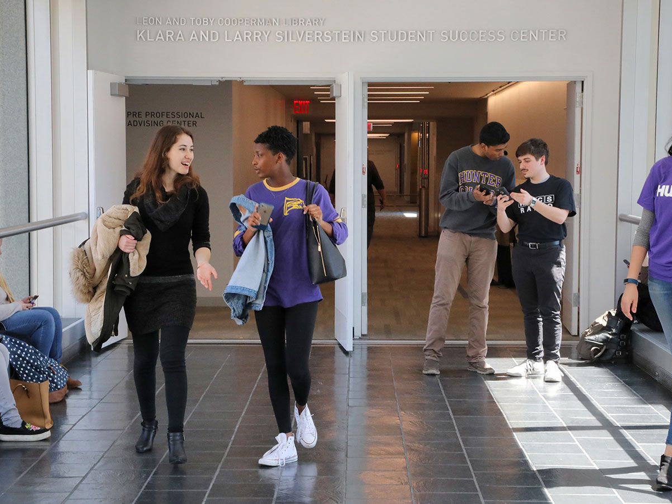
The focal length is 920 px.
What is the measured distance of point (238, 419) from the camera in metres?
5.28

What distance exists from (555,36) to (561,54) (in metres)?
0.16

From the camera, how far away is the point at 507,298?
1063cm

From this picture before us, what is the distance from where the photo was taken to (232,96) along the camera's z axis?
10039 millimetres

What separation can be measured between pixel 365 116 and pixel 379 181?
12.1ft

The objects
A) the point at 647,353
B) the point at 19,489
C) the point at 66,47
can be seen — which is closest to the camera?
the point at 19,489

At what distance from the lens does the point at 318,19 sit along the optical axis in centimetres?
775

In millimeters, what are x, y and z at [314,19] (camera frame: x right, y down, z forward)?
(-182, -1961, 7748)

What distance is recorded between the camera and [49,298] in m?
7.59

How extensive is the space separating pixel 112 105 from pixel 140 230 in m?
3.77

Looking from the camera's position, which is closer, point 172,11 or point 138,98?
point 172,11

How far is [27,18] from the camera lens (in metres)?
7.35

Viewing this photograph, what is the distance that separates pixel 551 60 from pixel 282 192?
4.28m

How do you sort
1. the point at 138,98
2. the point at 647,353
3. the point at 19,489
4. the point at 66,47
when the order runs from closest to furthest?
the point at 19,489 < the point at 647,353 < the point at 66,47 < the point at 138,98

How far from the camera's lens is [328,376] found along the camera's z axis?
642 centimetres

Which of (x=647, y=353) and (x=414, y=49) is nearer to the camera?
(x=647, y=353)

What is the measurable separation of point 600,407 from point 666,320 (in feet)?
5.10

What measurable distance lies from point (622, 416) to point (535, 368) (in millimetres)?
1079

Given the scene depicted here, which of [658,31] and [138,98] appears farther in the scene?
[138,98]

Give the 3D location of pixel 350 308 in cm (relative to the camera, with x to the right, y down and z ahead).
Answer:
(12, 45, 731)

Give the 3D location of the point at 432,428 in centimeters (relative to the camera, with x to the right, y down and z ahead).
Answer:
(53, 97, 509)

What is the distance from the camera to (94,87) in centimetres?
732

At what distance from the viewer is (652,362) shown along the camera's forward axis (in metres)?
6.34
